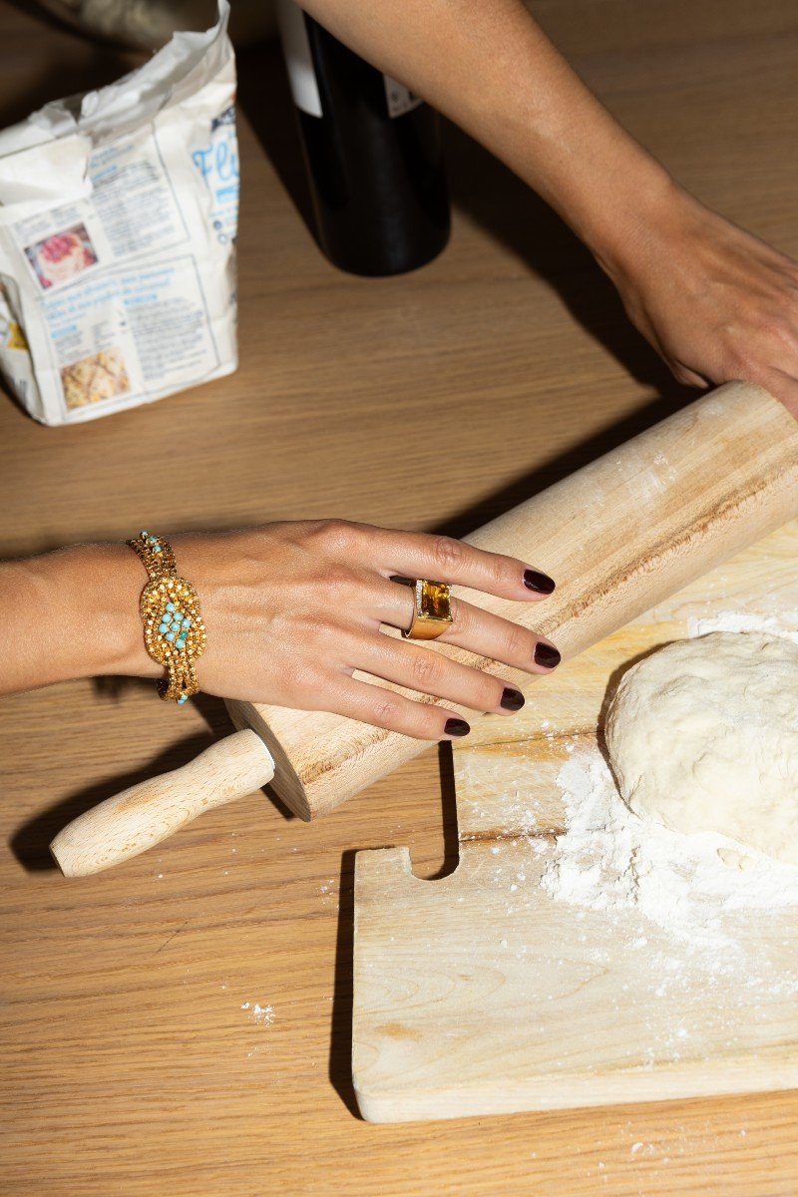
> Out of the gold bracelet and the rolling pin handle, which has the greater longest dimension?
(A) the gold bracelet (B) the rolling pin handle
(B)
> Compared to 2 inches, is the gold bracelet wider?
(A) No (B) Yes
(A)
> Estimate depth: the rolling pin handle.
(A) 45.2 inches (B) 27.3 inches
(B)
